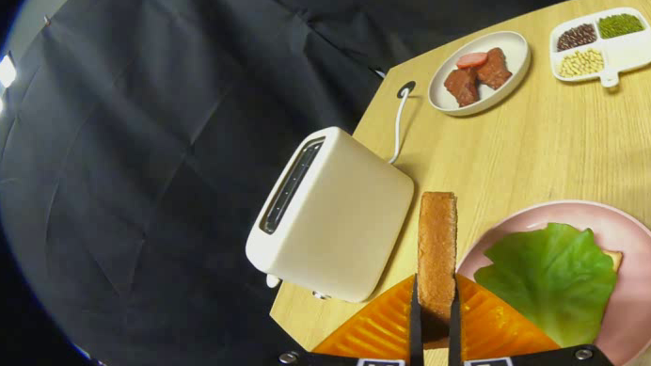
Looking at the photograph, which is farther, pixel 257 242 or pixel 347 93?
pixel 347 93

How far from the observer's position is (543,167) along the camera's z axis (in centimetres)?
26.9

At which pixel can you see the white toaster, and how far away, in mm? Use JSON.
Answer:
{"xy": [334, 214], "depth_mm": 351}

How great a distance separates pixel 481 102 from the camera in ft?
1.21

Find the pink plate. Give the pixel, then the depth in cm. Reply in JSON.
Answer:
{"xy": [635, 273], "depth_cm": 13.3}

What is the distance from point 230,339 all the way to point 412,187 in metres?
0.95

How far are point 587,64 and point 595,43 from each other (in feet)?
0.15

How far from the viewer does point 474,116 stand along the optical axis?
406mm

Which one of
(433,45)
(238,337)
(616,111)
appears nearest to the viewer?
(616,111)

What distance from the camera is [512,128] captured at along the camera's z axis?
333 mm

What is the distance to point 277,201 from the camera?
1.269ft

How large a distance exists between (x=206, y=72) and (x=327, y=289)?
857 mm

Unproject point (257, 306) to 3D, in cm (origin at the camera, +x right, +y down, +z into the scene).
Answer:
(-26.8, 47.3, 97.1)

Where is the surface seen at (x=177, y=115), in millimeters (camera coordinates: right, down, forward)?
(-487, -214, 875)

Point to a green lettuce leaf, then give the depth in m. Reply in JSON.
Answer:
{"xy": [555, 277], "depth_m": 0.186}

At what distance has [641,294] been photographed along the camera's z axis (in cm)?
12.1

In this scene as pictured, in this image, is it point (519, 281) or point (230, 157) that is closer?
point (519, 281)

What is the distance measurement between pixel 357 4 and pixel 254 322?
123.6 centimetres

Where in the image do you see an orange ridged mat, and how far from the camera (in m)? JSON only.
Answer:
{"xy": [381, 328], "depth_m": 0.099}

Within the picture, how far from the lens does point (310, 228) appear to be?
0.34 m

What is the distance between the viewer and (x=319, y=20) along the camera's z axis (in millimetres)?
944
